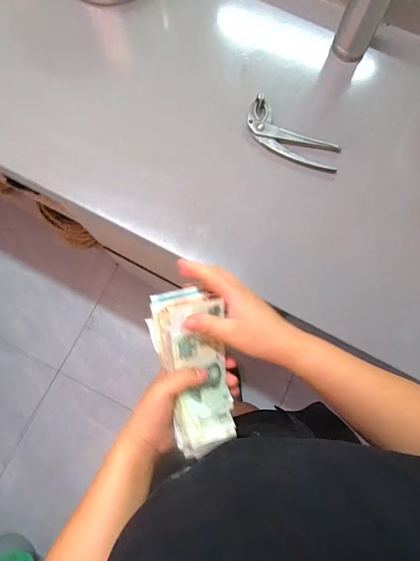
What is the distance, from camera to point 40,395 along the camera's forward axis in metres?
1.19

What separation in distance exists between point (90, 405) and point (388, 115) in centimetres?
120.7

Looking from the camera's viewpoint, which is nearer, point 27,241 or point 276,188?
point 276,188

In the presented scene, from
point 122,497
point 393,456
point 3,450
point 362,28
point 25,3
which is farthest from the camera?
point 3,450

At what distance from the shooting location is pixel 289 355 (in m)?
0.33

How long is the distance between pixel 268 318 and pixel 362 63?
542 millimetres

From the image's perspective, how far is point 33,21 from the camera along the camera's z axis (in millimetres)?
740

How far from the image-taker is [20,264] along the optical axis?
1.27 m

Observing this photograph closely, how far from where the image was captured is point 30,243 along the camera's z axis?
4.063ft

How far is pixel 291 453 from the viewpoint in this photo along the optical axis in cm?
27.9

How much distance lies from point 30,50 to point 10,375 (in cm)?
102.0

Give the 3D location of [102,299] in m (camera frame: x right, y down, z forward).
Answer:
(-0.390, 0.068, 1.216)

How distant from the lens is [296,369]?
32.9cm

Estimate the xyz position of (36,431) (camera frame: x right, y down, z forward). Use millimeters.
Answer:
(-606, 527, 1174)

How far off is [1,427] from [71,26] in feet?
4.01

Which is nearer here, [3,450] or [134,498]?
[134,498]

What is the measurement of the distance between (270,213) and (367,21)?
323 mm

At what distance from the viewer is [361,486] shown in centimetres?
25.0

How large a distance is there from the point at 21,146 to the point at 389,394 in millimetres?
614

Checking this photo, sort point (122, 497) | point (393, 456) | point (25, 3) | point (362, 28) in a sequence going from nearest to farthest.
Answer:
point (393, 456)
point (122, 497)
point (362, 28)
point (25, 3)

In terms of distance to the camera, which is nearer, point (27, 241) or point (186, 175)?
point (186, 175)

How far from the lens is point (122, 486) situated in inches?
12.76

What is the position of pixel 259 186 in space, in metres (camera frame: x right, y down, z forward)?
(0.077, -0.147, 0.526)
